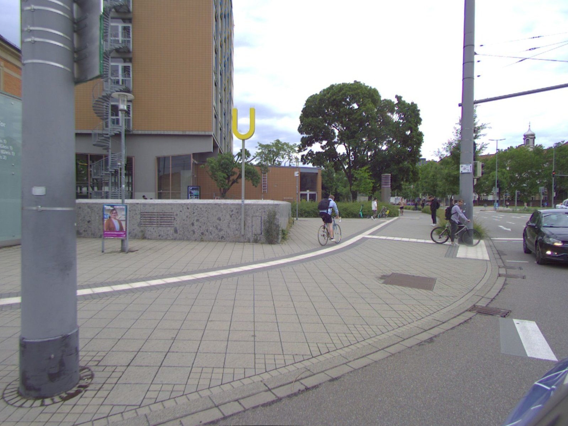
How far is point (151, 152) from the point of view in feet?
109

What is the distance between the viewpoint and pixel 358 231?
16935mm

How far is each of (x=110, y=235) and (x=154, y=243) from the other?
1.97 m

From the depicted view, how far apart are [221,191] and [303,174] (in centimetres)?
1381

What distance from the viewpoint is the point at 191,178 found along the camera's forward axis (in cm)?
3697

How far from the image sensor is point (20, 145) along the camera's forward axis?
9.98 m

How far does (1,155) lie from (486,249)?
1548 cm

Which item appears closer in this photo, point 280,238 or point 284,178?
point 280,238

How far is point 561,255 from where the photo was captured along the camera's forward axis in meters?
9.42

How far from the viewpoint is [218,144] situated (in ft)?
132

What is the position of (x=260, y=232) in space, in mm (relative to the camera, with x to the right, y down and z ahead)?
(-803, 645, 11949)

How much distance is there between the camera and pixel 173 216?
39.7 feet

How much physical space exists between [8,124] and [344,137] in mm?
46202

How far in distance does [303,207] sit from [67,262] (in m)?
25.4

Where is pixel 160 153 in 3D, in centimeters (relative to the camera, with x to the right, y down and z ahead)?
(-1189, -552, 3330)

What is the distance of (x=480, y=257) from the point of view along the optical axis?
10725mm

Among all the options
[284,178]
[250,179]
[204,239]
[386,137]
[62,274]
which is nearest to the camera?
[62,274]

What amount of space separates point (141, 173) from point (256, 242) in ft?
82.7

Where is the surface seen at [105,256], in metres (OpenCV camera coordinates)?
(-4.34, 1.03, 8.36)

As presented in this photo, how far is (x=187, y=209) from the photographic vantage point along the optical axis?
39.6 feet

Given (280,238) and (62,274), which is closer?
(62,274)

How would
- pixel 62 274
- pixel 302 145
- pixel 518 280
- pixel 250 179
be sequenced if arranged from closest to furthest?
pixel 62 274 → pixel 518 280 → pixel 250 179 → pixel 302 145

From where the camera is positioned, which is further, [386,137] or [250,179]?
[386,137]
